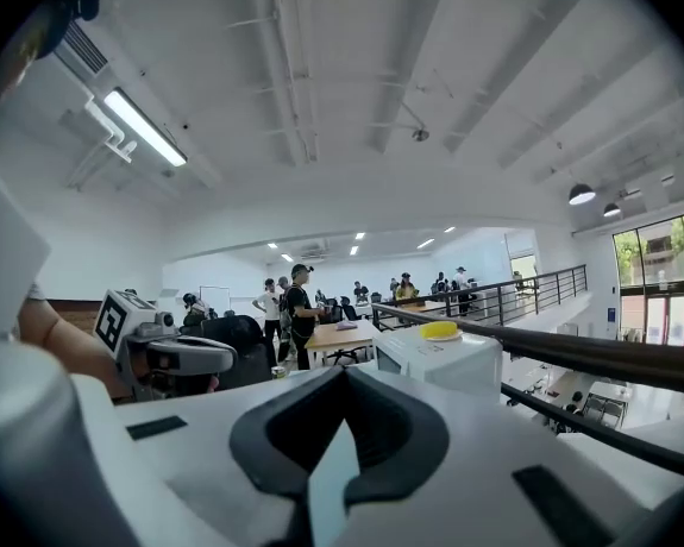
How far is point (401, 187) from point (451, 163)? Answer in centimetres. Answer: ~132.6 centimetres
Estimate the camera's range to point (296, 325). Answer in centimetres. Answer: ~212.1 centimetres
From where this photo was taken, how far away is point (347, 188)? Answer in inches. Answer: ~102.0 inches
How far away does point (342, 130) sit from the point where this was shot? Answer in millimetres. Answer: ~2231 millimetres
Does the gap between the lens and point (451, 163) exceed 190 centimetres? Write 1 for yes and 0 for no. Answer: 1
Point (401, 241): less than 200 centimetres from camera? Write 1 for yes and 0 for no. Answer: 0
